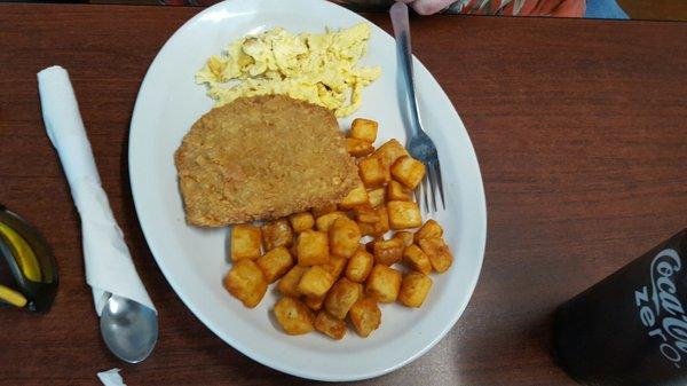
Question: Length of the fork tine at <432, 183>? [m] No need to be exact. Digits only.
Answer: 0.04

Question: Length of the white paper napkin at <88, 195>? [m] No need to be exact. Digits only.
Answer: 0.19

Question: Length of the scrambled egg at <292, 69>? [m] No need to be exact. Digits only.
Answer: 0.17

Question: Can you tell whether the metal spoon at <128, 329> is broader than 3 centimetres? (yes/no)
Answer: Yes.

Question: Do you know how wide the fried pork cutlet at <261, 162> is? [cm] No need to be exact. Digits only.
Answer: 10

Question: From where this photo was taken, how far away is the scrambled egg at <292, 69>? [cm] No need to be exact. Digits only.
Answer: 72

